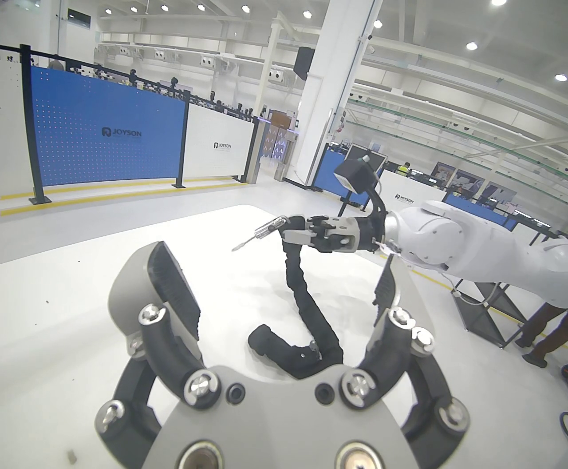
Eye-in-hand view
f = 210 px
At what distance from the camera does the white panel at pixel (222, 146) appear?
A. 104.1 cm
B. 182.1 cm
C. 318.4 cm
C
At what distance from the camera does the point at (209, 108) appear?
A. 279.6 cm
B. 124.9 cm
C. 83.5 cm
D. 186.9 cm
A
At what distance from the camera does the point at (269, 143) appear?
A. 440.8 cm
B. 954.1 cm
A
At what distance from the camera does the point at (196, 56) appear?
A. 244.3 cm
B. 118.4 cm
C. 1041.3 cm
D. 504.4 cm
D
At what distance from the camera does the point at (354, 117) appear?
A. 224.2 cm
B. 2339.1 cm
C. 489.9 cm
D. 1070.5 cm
C
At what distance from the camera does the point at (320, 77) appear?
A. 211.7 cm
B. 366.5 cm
B
